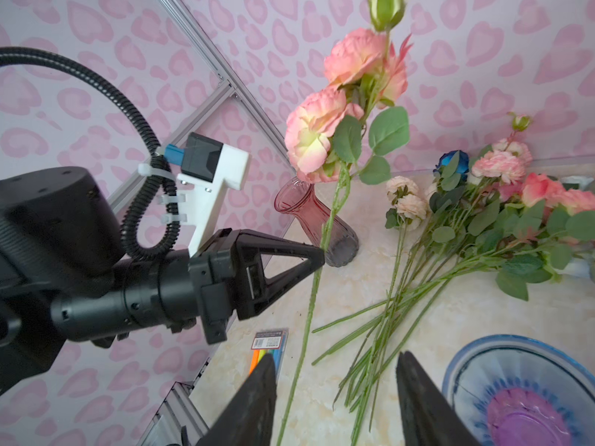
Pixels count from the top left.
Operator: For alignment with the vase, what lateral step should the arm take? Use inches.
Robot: left: 1.6
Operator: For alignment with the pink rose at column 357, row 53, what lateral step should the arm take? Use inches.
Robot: right: 0.7
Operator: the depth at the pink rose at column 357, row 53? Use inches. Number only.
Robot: 6.2
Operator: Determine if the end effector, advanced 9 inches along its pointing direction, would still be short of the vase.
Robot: Yep
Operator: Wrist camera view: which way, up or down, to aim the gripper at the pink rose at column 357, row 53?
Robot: up
